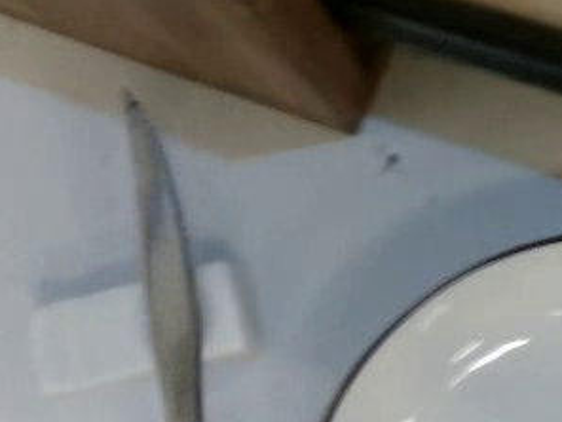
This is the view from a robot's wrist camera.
Tell me the distance from the camera to the point at (33, 115).
Answer: Estimated at 41.4 cm.
I'm trying to tell which is farther from the camera, the point at (145, 164) or the point at (152, 31).
Answer: The point at (145, 164), I'd say.
Depth check: which is nearer the camera, the knife @ (166, 270) or the point at (496, 23)?
Answer: The point at (496, 23), I think.
How far off is the point at (215, 139) from whoever took this picture?
Answer: The point at (215, 139) sits about 39.5 cm away.
How far off is the point at (498, 137) from the knife @ (166, 270)?
Answer: Around 11.8 cm.
the depth at the point at (498, 137)?
Answer: It's roughly 37.1 cm from the lens.
